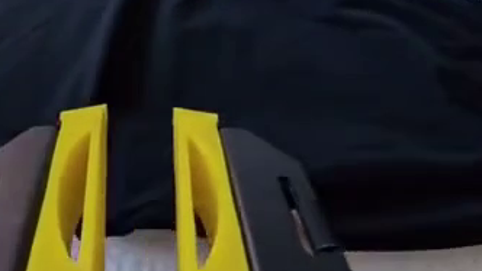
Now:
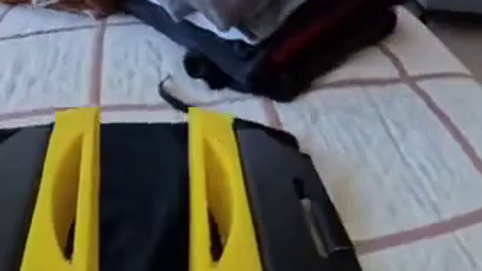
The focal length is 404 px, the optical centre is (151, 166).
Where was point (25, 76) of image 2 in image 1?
out of view
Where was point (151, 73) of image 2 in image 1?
out of view
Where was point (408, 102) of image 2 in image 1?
out of view
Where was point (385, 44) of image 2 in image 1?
out of view
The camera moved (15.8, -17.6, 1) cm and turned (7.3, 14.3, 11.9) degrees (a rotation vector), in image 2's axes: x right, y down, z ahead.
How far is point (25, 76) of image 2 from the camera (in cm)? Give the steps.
Match in image 1: out of view, so can't triangulate
Depth by eye ≈ 63.7 cm
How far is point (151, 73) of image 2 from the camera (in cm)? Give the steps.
Match in image 1: out of view, so can't triangulate
Depth by eye ≈ 62.2 cm
